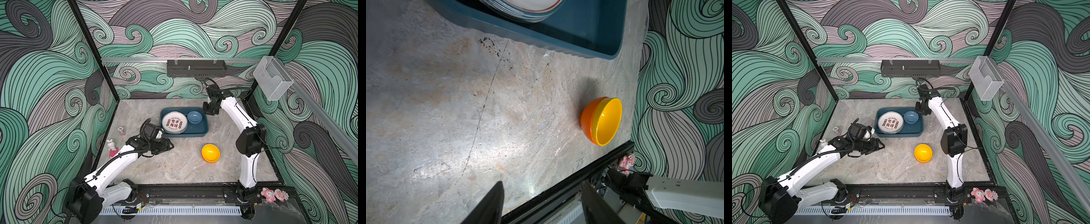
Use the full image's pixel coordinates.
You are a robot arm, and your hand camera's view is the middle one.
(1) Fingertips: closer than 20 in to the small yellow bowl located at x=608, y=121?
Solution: yes
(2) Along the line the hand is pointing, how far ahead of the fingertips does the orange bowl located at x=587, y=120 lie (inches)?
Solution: 7.5 in
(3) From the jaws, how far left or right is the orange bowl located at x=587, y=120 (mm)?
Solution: right by 107 mm
